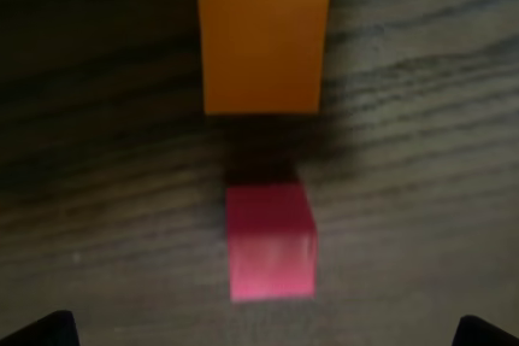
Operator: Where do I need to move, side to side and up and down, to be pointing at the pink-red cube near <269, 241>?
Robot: right 0.0 inches, up 0.5 inches
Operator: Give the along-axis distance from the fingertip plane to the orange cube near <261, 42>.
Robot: 0.6 inches
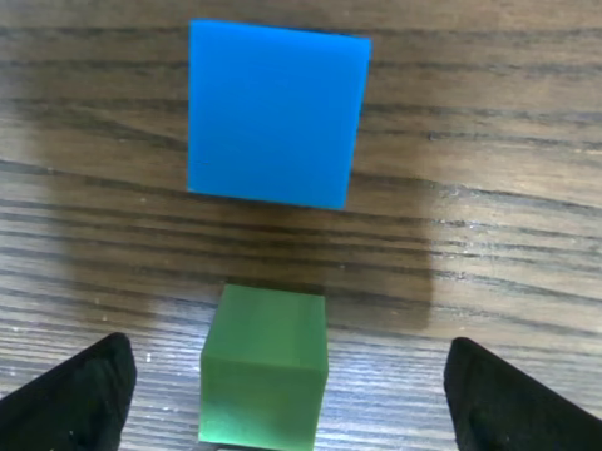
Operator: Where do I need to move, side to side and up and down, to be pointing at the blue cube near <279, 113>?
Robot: left 0.0 inches, up 2.4 inches
